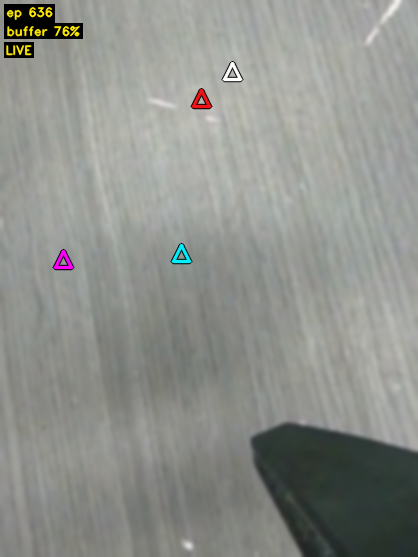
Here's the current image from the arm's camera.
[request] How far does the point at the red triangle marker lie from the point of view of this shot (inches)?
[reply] 10.1
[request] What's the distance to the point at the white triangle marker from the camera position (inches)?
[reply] 10.3
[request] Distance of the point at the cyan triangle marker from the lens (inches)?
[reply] 9.6
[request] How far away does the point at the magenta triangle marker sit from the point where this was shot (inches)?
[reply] 9.4
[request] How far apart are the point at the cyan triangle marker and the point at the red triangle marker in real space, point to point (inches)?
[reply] 2.1
